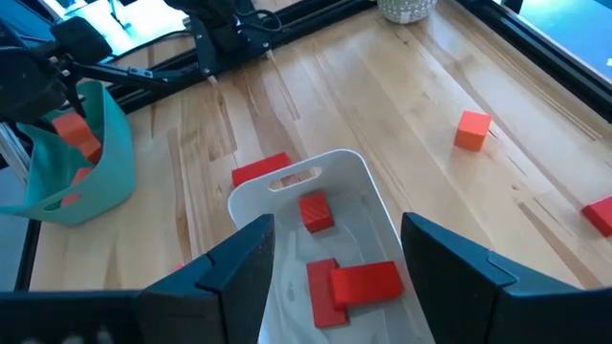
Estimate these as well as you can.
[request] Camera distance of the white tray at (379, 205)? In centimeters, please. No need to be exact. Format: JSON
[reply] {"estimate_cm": 28}
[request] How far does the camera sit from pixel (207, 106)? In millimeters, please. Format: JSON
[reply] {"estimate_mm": 500}
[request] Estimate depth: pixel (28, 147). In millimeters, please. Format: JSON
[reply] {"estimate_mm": 488}
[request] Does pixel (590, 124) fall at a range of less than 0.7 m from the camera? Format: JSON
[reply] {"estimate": true}
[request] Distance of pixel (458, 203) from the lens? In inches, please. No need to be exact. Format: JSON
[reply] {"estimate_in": 13}
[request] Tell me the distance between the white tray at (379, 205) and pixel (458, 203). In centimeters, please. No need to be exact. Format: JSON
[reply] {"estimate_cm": 11}
